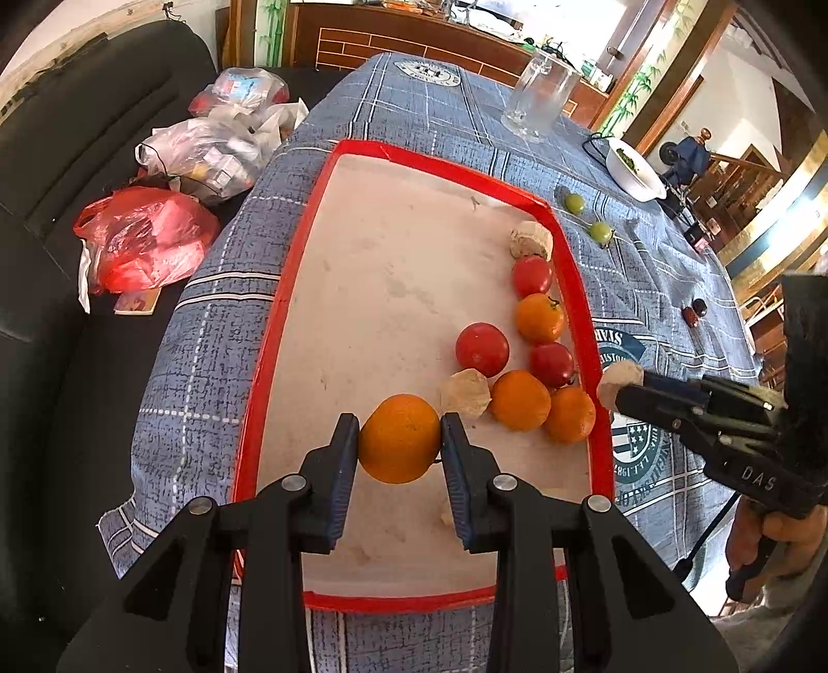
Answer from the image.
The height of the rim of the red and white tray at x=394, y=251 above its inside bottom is 2.2 cm.
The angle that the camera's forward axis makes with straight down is 31 degrees.
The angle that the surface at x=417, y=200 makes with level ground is 3 degrees.
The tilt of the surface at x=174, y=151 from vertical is 47 degrees.
